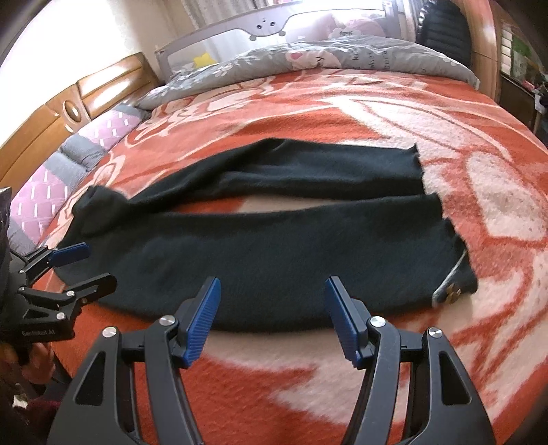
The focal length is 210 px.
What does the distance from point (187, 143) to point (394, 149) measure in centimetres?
43.9

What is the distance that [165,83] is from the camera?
1.379 meters

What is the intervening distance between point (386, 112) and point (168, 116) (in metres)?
0.906

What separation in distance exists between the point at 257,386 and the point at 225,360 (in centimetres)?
3.2

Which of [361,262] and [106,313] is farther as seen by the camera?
[106,313]

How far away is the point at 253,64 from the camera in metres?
0.721

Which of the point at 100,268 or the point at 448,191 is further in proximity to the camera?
the point at 100,268

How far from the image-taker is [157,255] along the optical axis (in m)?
0.207

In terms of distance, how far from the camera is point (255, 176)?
0.806ft

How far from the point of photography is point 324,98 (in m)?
0.433

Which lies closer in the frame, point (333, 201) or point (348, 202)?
point (348, 202)

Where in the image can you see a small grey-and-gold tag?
(450, 289)

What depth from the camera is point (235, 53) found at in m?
1.175

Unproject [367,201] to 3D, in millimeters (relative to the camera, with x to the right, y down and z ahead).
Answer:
(84, -21, 172)

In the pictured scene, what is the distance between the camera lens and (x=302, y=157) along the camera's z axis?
10.07 inches

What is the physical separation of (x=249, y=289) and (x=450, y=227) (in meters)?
0.178

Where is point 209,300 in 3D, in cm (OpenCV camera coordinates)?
(-3.0, 3.7, 9.6)

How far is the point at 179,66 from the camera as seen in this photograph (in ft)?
4.225
